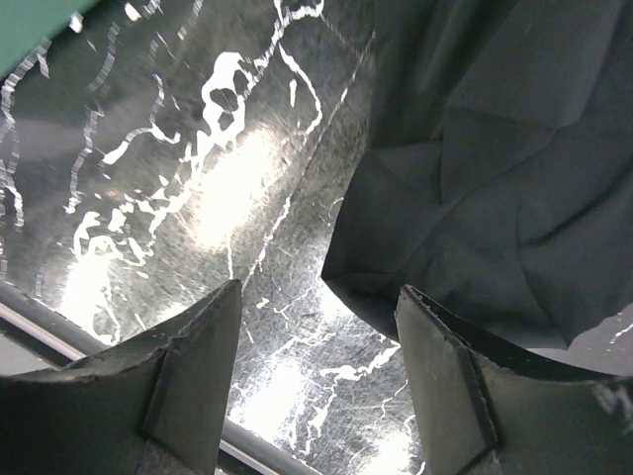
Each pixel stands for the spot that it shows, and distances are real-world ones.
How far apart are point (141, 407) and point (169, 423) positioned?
14mm

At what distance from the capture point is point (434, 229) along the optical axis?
186 mm

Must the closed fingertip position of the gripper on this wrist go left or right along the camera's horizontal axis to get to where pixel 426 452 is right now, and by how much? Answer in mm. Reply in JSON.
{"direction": "right", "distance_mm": 31}

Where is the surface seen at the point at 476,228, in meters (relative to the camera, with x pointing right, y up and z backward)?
(0.074, 0.006, -0.183)

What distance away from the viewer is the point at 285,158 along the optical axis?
195mm

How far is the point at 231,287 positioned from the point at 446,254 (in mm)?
107

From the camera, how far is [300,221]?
20.3 cm

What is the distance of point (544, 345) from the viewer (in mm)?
192

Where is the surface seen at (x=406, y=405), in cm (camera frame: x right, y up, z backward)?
(5.0, -9.4, -22.1)

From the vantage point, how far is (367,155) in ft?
0.604

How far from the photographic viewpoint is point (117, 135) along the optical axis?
211mm

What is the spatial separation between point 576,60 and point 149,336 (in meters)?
0.185

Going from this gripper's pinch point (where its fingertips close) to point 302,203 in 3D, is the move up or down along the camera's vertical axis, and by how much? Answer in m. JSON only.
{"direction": "up", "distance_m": 0.039}

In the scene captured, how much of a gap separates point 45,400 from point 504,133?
18.0cm

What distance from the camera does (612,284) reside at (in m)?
0.177

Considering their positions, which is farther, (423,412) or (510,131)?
(510,131)

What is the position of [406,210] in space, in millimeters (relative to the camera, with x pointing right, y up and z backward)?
(41, 15, -185)

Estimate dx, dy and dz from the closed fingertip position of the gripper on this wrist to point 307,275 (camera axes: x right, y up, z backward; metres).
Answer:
(-0.005, 0.001, -0.062)

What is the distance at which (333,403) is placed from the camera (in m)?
0.232

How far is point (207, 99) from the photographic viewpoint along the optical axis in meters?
0.194

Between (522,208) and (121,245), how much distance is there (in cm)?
22.1

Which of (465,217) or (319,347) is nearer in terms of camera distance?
(465,217)

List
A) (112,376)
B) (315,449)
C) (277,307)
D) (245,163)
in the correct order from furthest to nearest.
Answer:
(315,449), (277,307), (245,163), (112,376)

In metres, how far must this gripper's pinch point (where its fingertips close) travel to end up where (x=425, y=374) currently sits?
0.056

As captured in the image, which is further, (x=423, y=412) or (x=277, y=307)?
(x=277, y=307)

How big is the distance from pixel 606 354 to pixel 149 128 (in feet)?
0.851

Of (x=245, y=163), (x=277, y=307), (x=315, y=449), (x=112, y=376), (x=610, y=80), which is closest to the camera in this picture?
(x=112, y=376)
